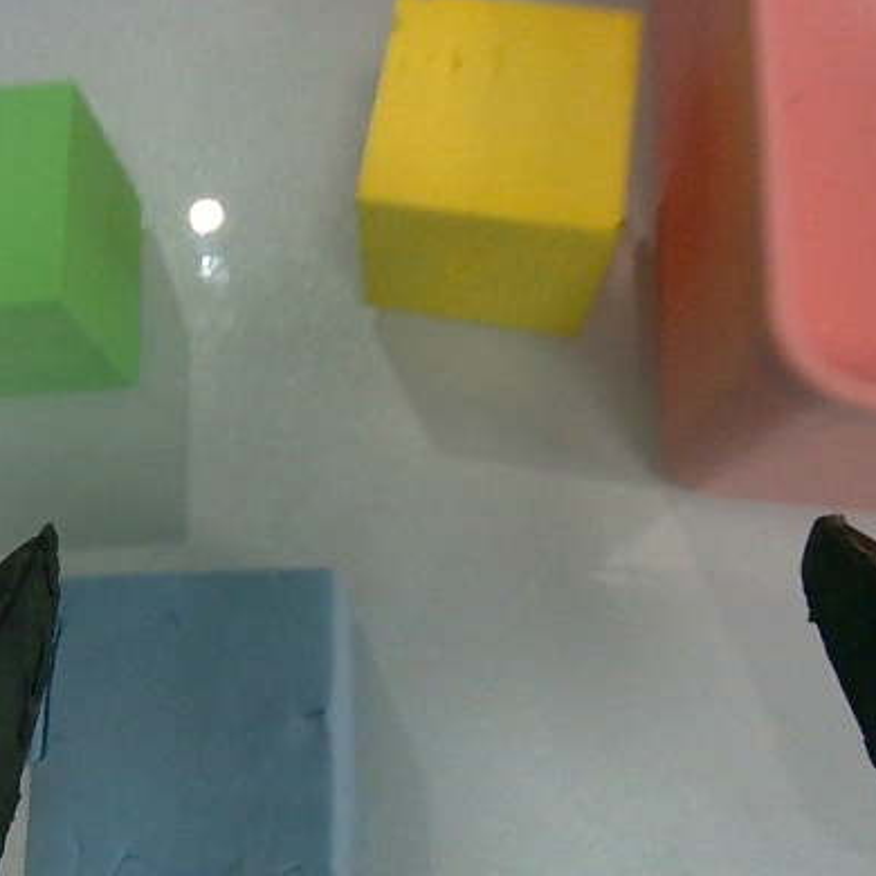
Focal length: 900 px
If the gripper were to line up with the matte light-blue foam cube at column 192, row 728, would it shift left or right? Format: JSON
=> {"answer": "left"}
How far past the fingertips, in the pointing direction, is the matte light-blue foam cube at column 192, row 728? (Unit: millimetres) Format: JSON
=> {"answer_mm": 30}
